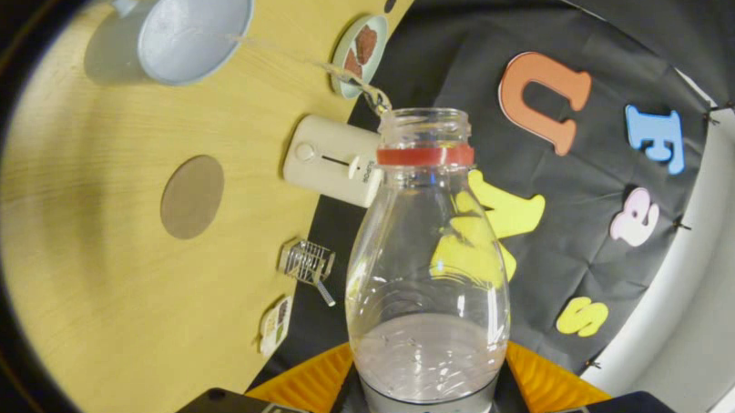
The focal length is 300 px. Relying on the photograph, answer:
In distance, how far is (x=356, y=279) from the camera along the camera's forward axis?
97 mm

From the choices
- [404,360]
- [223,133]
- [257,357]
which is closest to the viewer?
[404,360]

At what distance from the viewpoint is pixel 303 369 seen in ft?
0.34

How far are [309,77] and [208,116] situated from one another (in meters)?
0.21

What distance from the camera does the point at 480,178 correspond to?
79.3 centimetres

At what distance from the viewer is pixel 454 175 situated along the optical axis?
0.09m

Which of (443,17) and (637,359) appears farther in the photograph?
(637,359)

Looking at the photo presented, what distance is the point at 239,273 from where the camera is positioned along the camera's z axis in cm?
45.8

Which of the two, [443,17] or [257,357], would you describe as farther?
[443,17]

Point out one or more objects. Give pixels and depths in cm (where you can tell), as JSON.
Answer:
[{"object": "white box", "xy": [331, 158], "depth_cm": 44.9}, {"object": "bottle", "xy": [427, 289], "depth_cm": 8.4}, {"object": "round coaster", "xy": [191, 196], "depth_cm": 29.3}, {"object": "bench", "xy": [112, 324]}, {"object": "cup", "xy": [189, 25]}]

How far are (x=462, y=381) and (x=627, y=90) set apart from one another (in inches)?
46.64

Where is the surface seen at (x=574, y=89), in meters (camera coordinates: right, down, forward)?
(0.617, -0.446, 0.706)

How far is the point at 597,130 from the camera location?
733 millimetres

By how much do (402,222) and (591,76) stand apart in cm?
104.8

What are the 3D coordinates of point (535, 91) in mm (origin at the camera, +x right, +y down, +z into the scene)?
(470, -407, 722)

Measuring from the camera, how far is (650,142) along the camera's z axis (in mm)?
716

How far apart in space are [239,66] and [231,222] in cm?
23.4

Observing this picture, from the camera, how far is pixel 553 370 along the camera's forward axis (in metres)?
0.08
